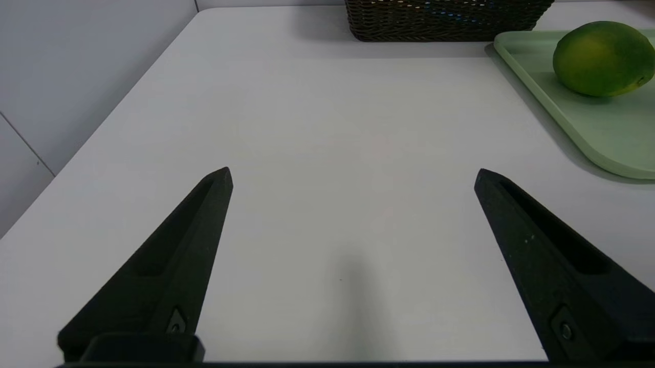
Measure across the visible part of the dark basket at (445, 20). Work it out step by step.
True size: about 23.9 cm
Edges: (348, 21), (537, 21)
Apparent size = 537 - 348 = 189 px
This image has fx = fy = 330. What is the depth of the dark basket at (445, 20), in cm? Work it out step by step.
Distance from the camera = focal length * true size / apparent size = 330 * 23.9 / 189 = 41.7 cm
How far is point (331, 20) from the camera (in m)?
0.50
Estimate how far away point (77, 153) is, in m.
0.29
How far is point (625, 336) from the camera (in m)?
0.06
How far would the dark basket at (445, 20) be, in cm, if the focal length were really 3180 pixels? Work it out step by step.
Distance from the camera = focal length * true size / apparent size = 3180 * 23.9 / 189 = 402.1 cm
